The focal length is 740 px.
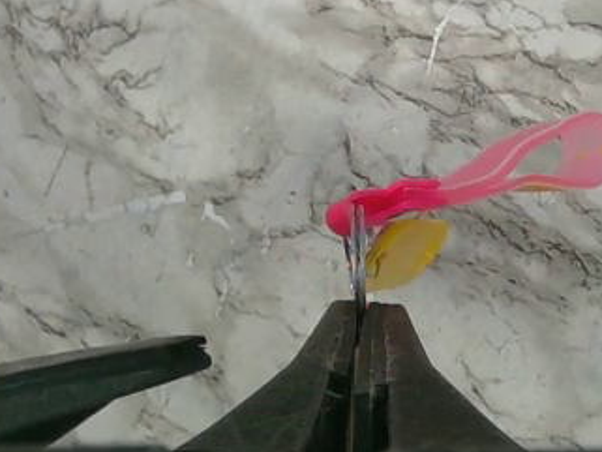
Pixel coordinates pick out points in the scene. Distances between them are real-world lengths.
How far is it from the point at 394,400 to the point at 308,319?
25.3 centimetres

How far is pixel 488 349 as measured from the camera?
0.306 metres

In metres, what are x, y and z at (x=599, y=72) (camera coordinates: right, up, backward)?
(0.121, 0.062, -0.286)

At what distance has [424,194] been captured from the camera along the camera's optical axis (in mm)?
155

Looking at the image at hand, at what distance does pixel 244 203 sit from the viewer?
35.8 cm

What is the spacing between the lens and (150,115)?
1.255 ft

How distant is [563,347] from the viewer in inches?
11.47

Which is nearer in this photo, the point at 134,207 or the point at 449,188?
the point at 449,188

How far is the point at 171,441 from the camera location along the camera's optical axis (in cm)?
37.6

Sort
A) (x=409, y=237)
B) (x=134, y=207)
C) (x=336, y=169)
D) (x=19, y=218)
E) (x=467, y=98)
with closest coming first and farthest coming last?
(x=409, y=237), (x=467, y=98), (x=336, y=169), (x=134, y=207), (x=19, y=218)

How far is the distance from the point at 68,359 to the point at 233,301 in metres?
0.210

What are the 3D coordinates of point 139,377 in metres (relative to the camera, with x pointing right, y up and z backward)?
(-0.030, -0.029, -0.144)

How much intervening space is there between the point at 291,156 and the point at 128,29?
4.53 inches

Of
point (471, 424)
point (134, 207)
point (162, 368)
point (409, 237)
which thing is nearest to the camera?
point (471, 424)

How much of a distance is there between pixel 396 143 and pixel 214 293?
11.6cm

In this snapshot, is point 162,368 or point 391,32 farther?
point 391,32

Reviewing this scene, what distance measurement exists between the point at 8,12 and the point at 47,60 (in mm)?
40

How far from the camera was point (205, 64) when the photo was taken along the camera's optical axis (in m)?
0.369

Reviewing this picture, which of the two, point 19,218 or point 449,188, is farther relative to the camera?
point 19,218

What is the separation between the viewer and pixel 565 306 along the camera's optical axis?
0.955 feet

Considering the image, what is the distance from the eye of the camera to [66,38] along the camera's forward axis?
1.334ft

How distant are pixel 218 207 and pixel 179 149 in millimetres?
37

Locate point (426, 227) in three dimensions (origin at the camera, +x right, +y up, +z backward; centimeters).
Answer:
(3.0, 0.0, -17.6)
